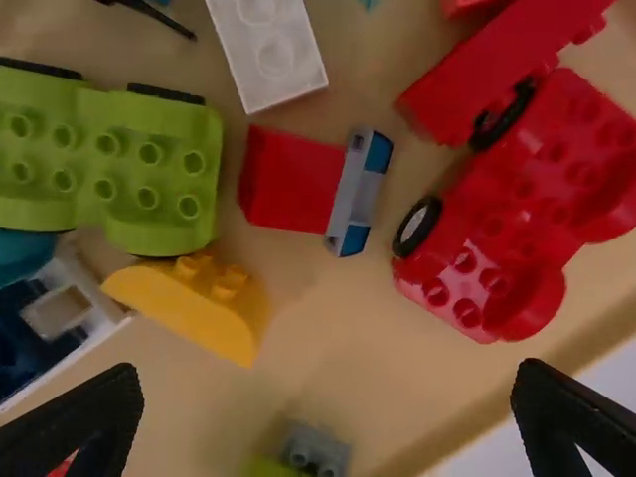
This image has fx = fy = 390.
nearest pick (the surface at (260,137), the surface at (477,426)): surface at (260,137)
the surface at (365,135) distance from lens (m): 0.144
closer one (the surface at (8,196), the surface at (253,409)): surface at (8,196)
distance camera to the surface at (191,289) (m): 0.147
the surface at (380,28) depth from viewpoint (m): 0.148
